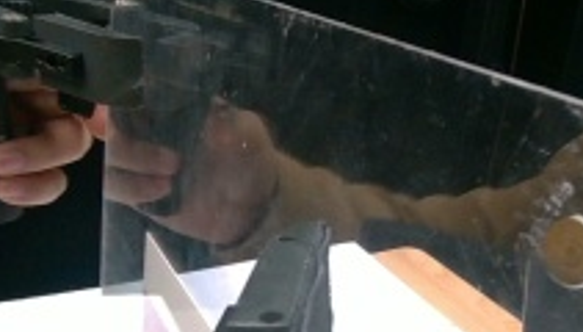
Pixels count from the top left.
How far away from the viewer does point (319, 48) sit?
A: 3.1 inches B: 5.1 inches
B
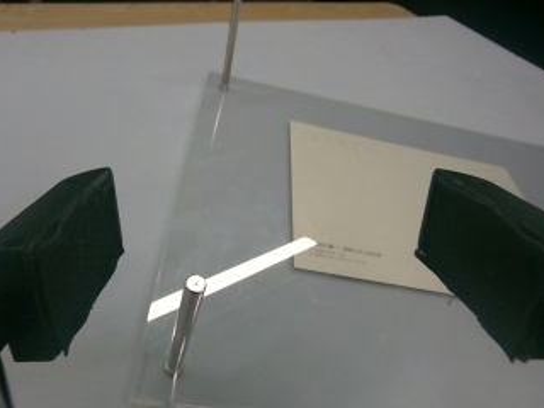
How far away from the viewer does point (187, 62) sit?
A: 12.1 inches B: 22.5 inches
A
